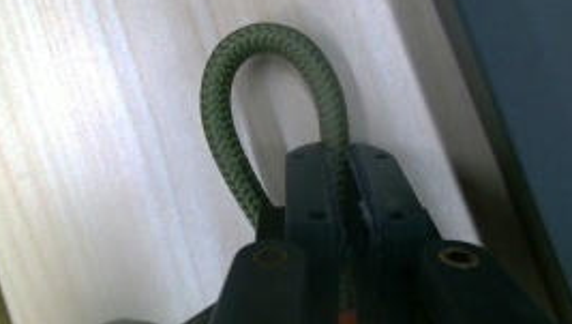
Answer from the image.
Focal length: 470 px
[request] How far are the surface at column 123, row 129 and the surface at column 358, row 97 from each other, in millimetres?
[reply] 62
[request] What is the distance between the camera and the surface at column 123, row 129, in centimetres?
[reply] 12.4
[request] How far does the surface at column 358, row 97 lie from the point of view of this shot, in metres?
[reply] 0.110
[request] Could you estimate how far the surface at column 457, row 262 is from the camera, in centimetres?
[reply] 6.9
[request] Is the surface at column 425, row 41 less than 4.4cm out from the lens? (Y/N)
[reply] N.
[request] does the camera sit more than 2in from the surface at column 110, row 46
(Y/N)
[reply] Y.
